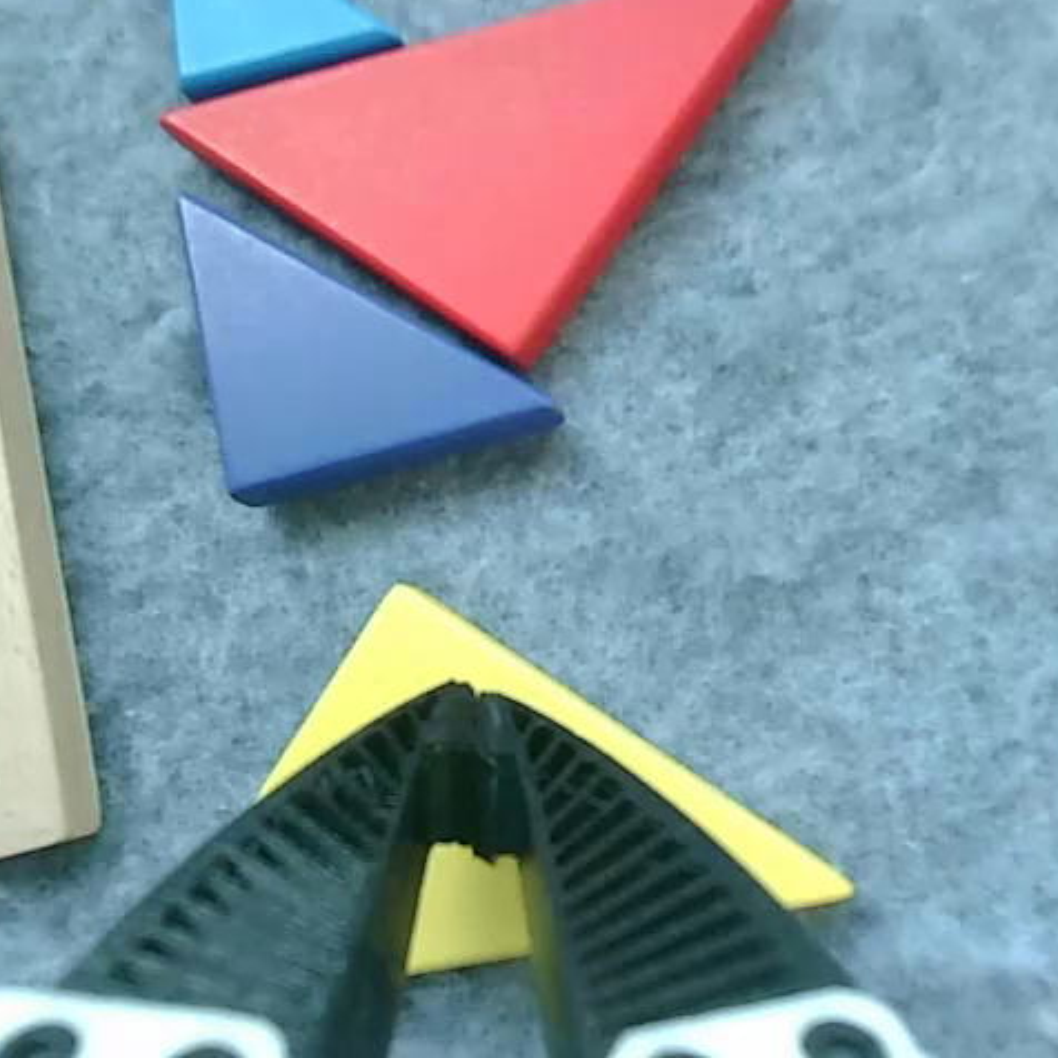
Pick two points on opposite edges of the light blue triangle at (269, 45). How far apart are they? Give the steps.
Real size ≈ 3.4 cm
Edge pixels: (174, 45), (401, 45)
Apparent size = 401 − 174 = 227 px
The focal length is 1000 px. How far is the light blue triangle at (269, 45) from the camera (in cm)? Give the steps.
Distance = focal length × real size ÷ apparent size = 1000 × 3.4 ÷ 227 = 15.0 cm
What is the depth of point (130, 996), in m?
0.077
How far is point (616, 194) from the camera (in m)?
0.132
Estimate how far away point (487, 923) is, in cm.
12.2
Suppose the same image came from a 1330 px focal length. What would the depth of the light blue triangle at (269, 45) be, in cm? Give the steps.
Distance = focal length × real size ÷ apparent size = 1330 × 3.4 ÷ 227 = 19.9 cm
